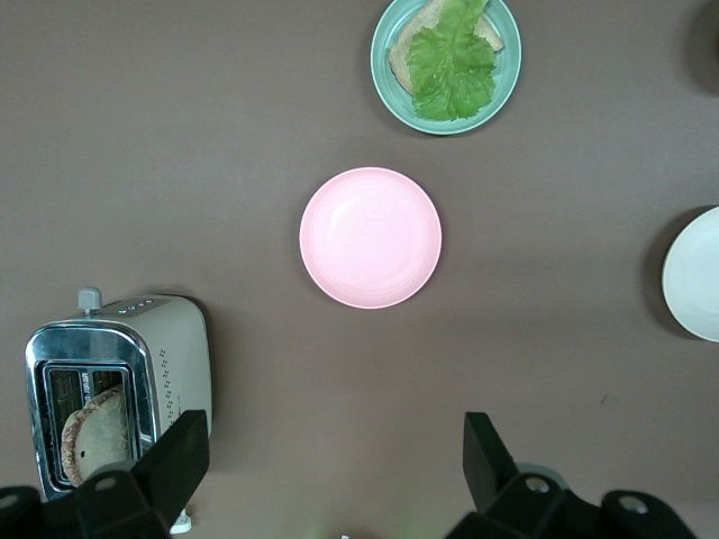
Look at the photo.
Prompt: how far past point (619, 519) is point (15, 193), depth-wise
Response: 56.0 centimeters

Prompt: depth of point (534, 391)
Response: 65.6 centimeters

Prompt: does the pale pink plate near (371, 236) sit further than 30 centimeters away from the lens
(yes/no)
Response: Yes

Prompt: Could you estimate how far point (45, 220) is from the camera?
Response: 65.6 centimeters

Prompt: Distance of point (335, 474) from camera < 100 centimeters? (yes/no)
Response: Yes

